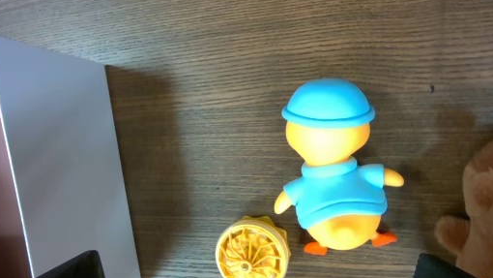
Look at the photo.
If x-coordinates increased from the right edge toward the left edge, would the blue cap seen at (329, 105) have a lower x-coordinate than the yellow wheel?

yes

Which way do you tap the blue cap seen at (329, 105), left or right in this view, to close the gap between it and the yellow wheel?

left

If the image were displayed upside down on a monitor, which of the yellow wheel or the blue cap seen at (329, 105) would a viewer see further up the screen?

the yellow wheel

